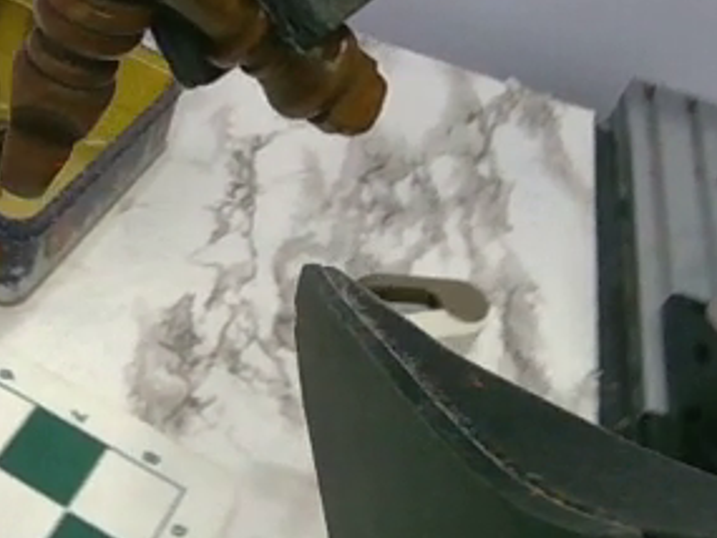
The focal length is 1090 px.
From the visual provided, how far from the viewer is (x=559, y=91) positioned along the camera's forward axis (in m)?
0.839

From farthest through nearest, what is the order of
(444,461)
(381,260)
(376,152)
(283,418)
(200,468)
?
(376,152) > (381,260) > (283,418) > (200,468) > (444,461)

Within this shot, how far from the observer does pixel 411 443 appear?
99mm

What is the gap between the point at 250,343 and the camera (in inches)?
21.38

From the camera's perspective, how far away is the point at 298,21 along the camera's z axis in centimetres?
14.3

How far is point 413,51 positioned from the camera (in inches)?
32.64

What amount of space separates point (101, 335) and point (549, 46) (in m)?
0.436

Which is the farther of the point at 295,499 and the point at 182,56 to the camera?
the point at 295,499

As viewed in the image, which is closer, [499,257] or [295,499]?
[295,499]

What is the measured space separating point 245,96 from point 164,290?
0.603ft

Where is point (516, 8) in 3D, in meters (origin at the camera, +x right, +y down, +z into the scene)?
(0.108, -0.184, 0.795)

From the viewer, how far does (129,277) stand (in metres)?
0.546

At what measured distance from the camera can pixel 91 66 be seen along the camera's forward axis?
0.145 meters

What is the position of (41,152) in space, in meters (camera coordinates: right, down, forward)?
(-0.046, -0.017, 0.153)

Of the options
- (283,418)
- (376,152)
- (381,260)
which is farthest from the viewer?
(376,152)

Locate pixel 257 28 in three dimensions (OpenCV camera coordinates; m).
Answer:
(-0.014, -0.033, 0.148)

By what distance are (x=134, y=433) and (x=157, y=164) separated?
7.34 inches

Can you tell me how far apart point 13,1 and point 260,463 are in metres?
0.308

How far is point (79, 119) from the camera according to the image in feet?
0.487

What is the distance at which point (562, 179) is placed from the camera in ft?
2.386

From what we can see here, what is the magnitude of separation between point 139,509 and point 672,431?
0.271 metres

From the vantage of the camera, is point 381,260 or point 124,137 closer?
point 124,137

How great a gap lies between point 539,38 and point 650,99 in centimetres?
8.7
